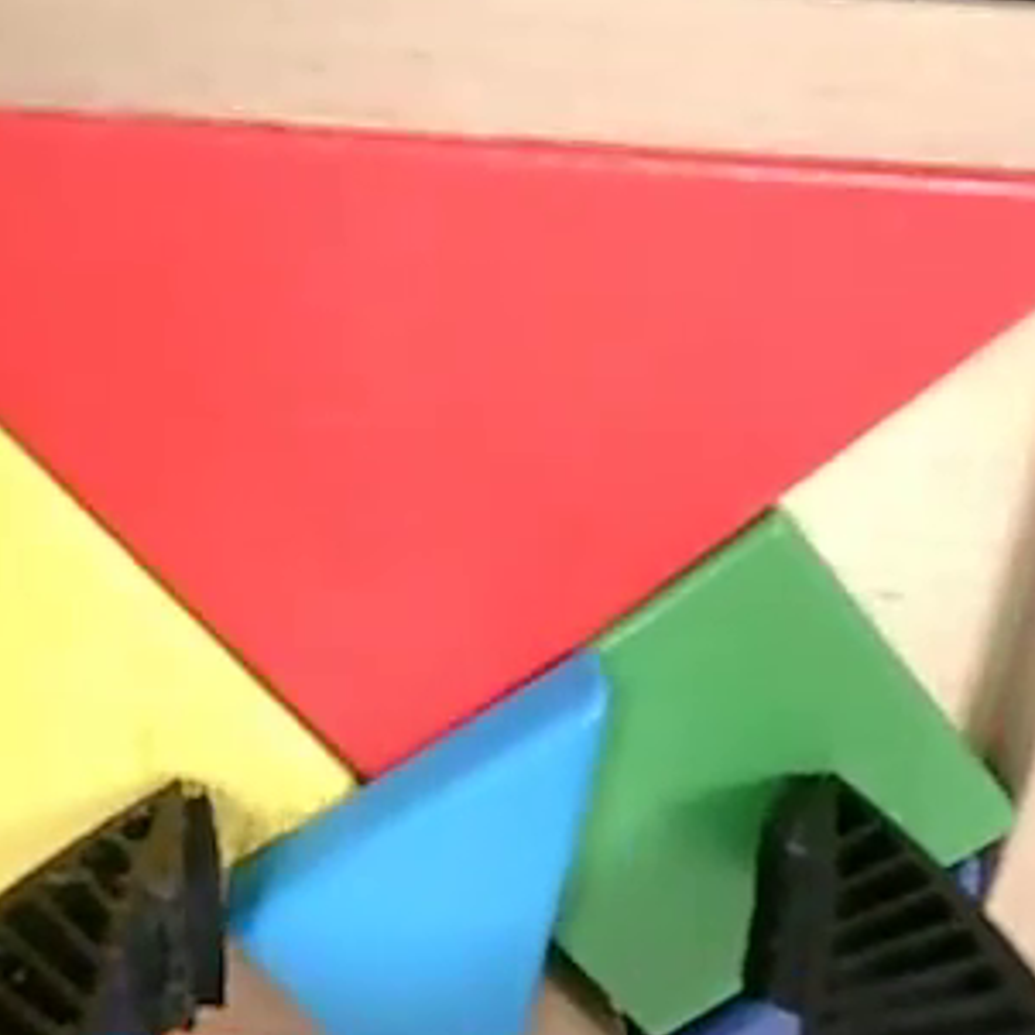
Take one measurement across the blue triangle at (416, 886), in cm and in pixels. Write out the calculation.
Actual size ≈ 2.3 cm
Endpoints: (273, 848), (554, 924)
Size in the image = √((554 − 273)² + (924 − 848)²) = 291 px
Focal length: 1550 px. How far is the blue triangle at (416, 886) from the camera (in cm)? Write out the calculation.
Depth = focal length × actual size ÷ size in the image = 1550 × 2.3 ÷ 291 = 12.3 cm
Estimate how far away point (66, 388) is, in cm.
10.8
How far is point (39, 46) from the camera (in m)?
0.10
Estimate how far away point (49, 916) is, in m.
0.11
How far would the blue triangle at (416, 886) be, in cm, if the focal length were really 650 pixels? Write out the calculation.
Depth = focal length × actual size ÷ size in the image = 650 × 2.3 ÷ 291 = 5.1 cm
